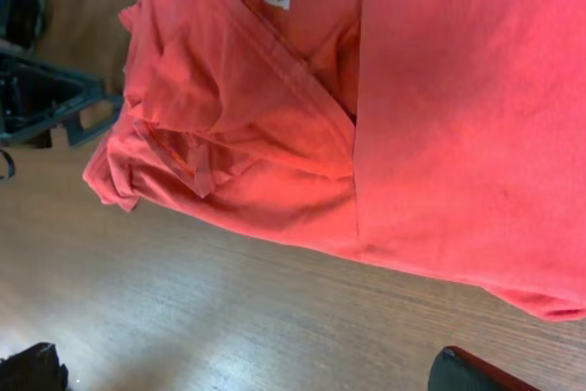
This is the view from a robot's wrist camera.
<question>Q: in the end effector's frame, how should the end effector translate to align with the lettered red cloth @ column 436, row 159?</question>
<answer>Right 100 mm, up 13 mm.</answer>
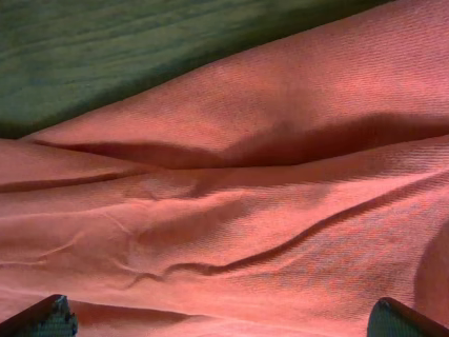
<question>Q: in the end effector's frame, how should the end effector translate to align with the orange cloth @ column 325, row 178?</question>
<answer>Right 35 mm, up 27 mm.</answer>
